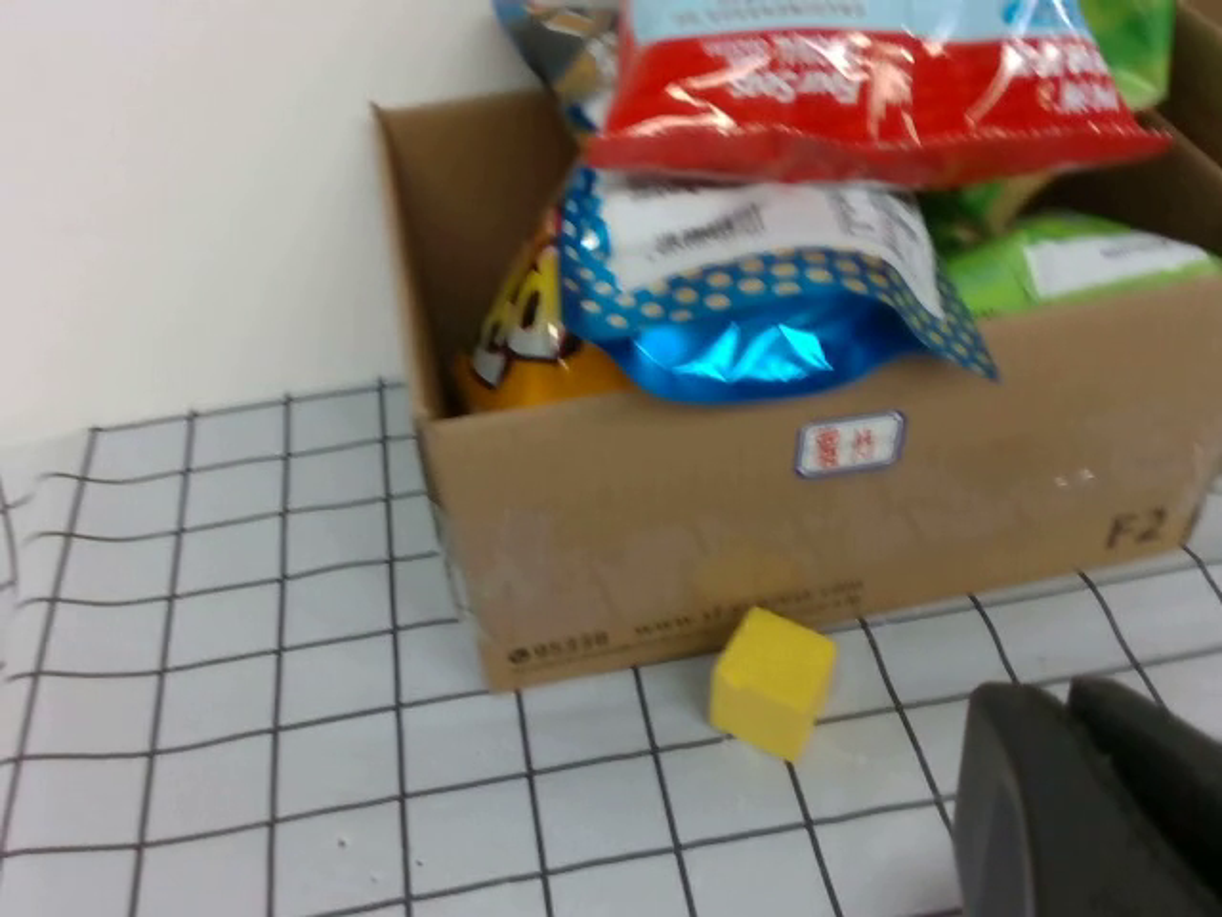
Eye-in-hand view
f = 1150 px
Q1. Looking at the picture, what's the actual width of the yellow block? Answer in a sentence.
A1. For the yellow block, the width is 0.043 m.

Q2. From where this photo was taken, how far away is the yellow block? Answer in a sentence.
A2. From the lens, the yellow block is about 0.425 m away.

